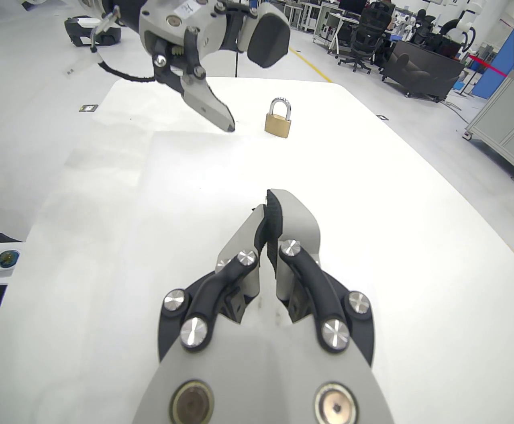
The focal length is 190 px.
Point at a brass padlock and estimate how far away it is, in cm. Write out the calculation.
Location: (277, 125)
Endpoints: (266, 114), (289, 119)
Size in pixels = √((289 − 266)² + (119 − 114)²) = 24 px
Physical size ≈ 4.2 cm
Depth = focal length × physical size ÷ size in pixels = 190 × 4.2 ÷ 24 = 33.2 cm
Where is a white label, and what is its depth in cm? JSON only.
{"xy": [188, 11], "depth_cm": 15.0}
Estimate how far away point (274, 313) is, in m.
0.161
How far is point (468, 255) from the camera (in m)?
0.226
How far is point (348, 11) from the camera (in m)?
3.977
